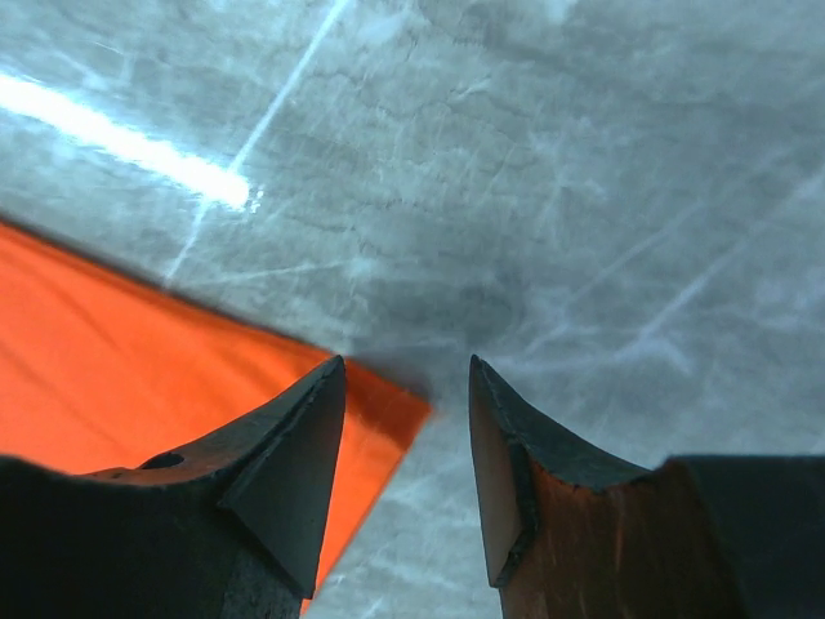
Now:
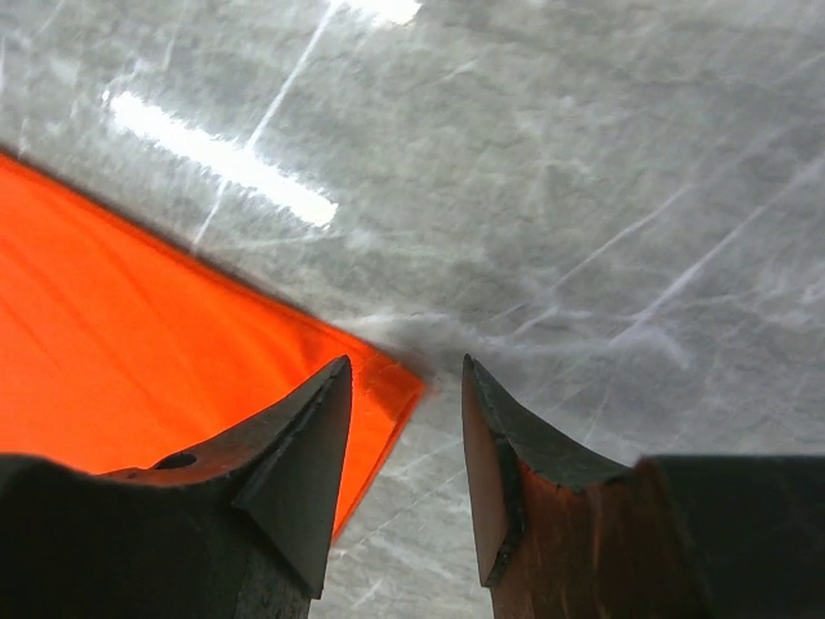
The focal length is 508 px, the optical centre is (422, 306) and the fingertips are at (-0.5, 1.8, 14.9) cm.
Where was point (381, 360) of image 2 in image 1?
[384, 387]
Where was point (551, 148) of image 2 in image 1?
[566, 170]
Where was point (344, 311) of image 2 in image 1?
[344, 341]
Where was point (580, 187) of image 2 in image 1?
[594, 208]
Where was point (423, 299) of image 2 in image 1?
[430, 325]
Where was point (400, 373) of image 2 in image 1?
[404, 399]
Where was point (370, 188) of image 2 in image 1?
[372, 214]
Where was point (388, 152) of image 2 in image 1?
[393, 176]
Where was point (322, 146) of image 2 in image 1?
[318, 170]
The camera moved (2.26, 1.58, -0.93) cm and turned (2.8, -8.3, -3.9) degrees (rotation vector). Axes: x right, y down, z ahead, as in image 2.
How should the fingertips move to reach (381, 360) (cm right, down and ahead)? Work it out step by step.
Same point in image 1: (384, 387)
Lens distortion: small
Without the rotation = (384, 387) rotated by (-2.8, 8.3, 3.9) degrees = (451, 412)
Disparity in x = 451 - 381 = 70 px
Pixels from centre = 451 - 422 = 29 px
Depth = (focal length * move right - pixels from centre * move ahead) / disparity = (508 * 2.26 - 29 * (-0.93)) / 70 = (1148.08 - (-26.97)) / 70 = 1175.05 / 70 = 16.8 cm
Right of the camera = (x - centre x) * depth / focal length = (381 - 422) * 16.8 / 508 = -1.4 cm
Down from the camera = (y - centre y) * depth / focal length = (360 - 306) * 16.8 / 508 = 1.8 cm
From the fingertips = (right, down, depth) - fingertips = (-1.4, 1.8, 16.8) - (-0.5, 1.8, 14.9) = (-0.9, 0.0, 1.9) cm
Between the fingers? maybe
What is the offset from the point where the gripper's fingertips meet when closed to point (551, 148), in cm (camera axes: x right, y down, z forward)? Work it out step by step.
Same point in image 1: (566, 170)
Lens distortion: small
Without the rotation = (566, 170) rotated by (-2.8, 8.3, 3.9) degrees = (656, 203)
Disparity in x = 656 - 551 = 105 px
Pixels from centre = 656 - 422 = 234 px
Depth = (focal length * move right - pixels from centre * move ahead) / disparity = (508 * 2.26 - 234 * (-0.93)) / 105 = (1148.08 - (-217.62)) / 105 = 1365.7 / 105 = 13.0 cm
Right of the camera = (x - centre x) * depth / focal length = (551 - 422) * 13.0 / 508 = 3.3 cm
Down from the camera = (y - centre y) * depth / focal length = (148 - 306) * 13.0 / 508 = -4.0 cm
From the fingertips = (right, down, depth) - fingertips = (3.3, -4.0, 13.0) - (-0.5, 1.8, 14.9) = (3.8, -5.8, -1.9) cm
Between the fingers? no
